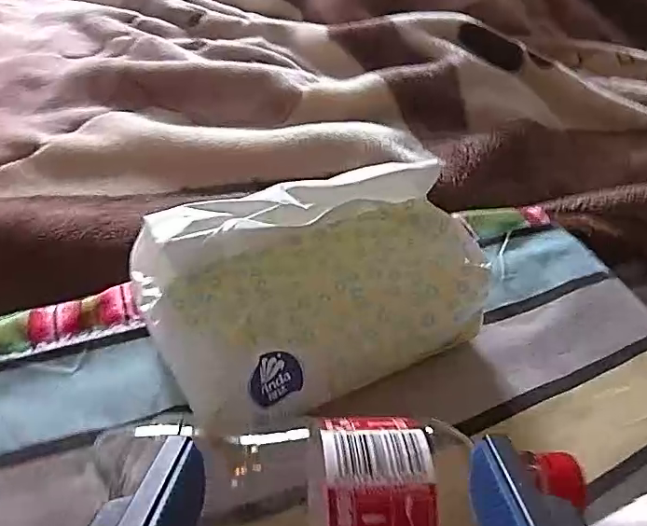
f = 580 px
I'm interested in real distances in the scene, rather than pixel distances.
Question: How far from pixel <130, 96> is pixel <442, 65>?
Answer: approx 32.2 cm

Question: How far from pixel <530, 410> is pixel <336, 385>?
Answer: approx 8.8 cm

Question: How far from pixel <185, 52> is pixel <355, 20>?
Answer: approx 21.5 cm

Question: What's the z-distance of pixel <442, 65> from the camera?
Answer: 55.5 cm, roughly.

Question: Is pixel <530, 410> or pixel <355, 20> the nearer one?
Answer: Pixel <530, 410> sits closer.

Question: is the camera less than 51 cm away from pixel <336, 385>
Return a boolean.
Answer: True

